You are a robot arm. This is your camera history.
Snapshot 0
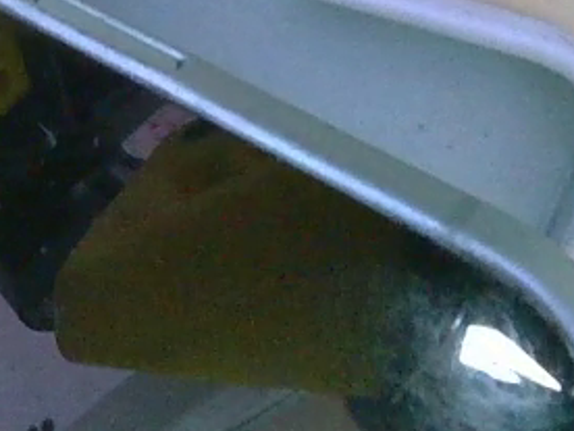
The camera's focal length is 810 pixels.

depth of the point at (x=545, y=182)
4 inches.
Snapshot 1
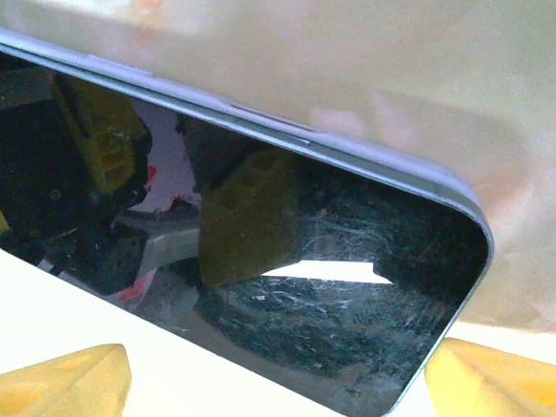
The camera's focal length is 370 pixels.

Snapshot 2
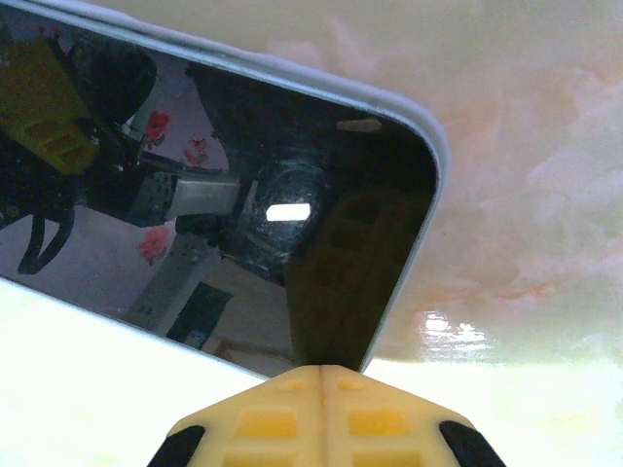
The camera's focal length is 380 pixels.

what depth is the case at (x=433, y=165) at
3 inches.
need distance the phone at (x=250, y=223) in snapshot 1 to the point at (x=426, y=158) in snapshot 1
2 inches.
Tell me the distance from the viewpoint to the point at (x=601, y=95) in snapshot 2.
3 inches.
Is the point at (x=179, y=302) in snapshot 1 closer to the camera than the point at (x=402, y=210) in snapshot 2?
No.
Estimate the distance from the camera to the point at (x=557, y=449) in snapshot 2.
4 inches.
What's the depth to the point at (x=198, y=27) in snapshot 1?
4 inches.
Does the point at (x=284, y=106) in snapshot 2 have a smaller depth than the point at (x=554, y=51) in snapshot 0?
Yes.
